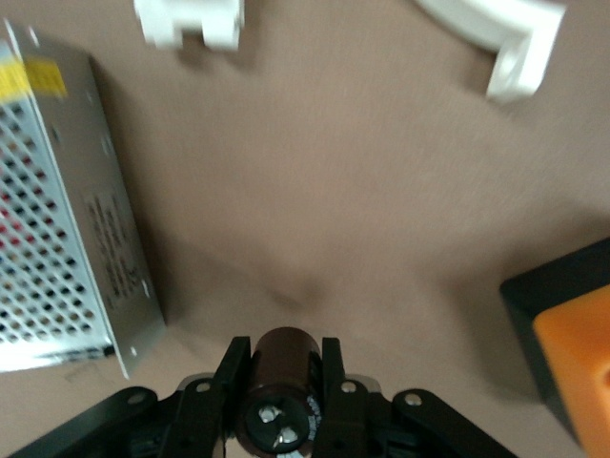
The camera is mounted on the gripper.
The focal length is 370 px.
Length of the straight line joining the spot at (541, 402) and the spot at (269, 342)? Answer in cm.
Somewhere around 14.5cm.
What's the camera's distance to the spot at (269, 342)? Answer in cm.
Approximately 14.6cm.
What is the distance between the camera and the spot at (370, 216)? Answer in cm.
Close to 16.0cm.
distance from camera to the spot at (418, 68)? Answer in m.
It's roughly 0.144m from the lens.
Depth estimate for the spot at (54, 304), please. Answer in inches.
It's 5.2in away.
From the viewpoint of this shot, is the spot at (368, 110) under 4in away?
no
